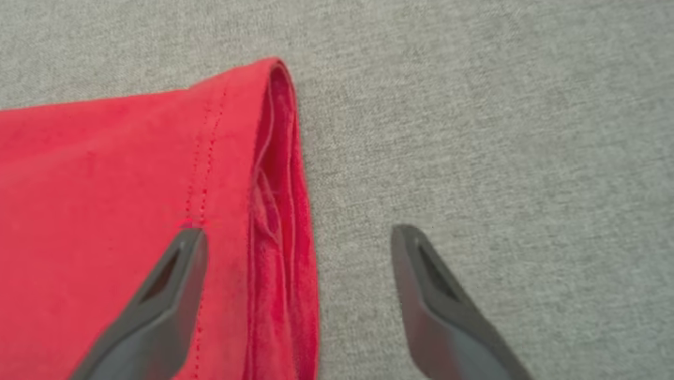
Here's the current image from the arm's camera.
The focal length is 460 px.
### What's the depth to point <187, 34>? Tell me briefly.
Close to 17.6cm.

### camera to point <491, 86> distance pls
Tell me briefly.
About 15.1cm from the camera.

### Using depth, how far is point <491, 86> from point <187, 34>? Tell me briefly.
roughly 11.2cm

### checking depth order, point <521, 310> or point <156, 289> nearer the camera? Answer in a sentence.
Point <156, 289> sits closer.

